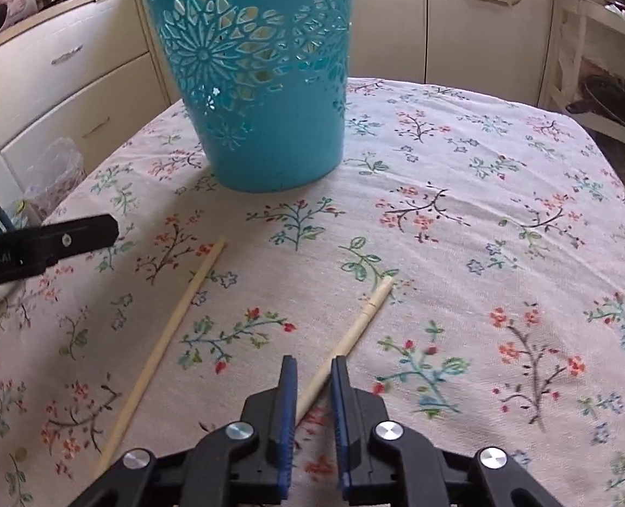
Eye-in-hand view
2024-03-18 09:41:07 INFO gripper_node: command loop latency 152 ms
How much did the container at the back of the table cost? Can't tell from the photo.
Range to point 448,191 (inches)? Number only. 8.0
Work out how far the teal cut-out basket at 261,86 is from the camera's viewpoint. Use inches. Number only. 6.3
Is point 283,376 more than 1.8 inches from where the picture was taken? yes
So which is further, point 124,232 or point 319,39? point 124,232
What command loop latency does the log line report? The log line reports a latency of 152 ms.
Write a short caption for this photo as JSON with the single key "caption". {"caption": "A robot gripper reaching towards a wooden stick on a table, with a teal container behind"}
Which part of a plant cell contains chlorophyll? The chloroplasts
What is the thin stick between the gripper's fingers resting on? The stick is resting on a cloth with a floral pattern.
